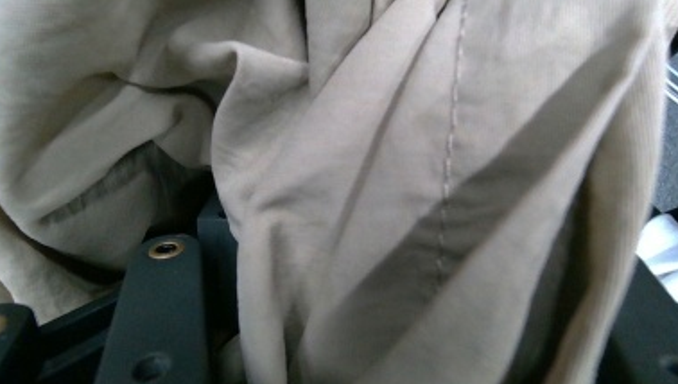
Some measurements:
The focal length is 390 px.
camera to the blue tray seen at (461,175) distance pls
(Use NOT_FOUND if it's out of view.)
NOT_FOUND
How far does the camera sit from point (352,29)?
6.9cm
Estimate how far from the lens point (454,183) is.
6.0cm
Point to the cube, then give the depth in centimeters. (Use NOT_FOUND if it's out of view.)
NOT_FOUND
